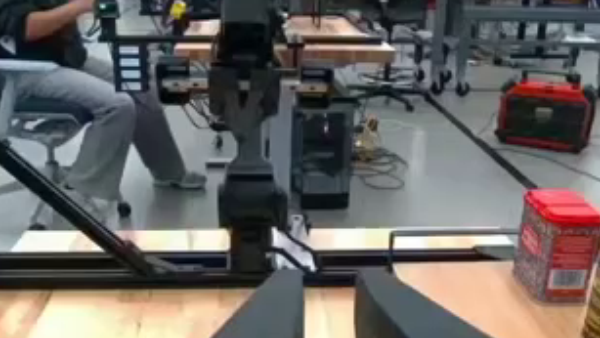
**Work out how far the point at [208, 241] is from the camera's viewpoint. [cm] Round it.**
95

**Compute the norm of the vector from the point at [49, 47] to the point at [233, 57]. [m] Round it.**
2.17

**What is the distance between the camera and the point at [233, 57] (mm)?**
649

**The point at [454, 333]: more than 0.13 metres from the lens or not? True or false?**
false

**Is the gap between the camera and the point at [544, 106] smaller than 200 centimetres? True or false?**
false

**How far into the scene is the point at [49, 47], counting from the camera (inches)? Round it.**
101

